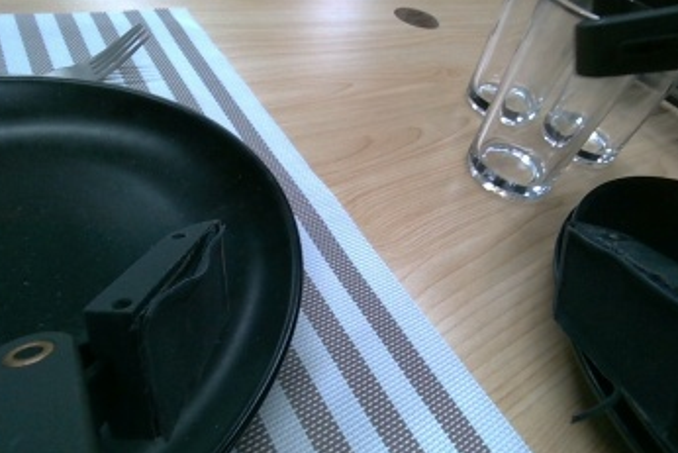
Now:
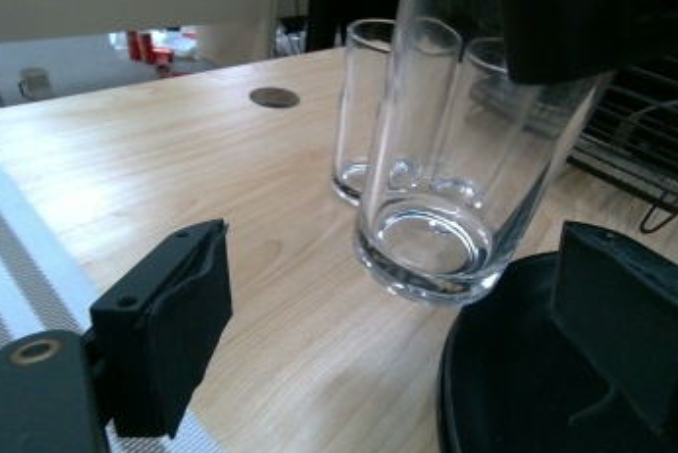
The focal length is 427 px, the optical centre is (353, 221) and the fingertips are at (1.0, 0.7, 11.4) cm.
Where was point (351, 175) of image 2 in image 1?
[485, 91]
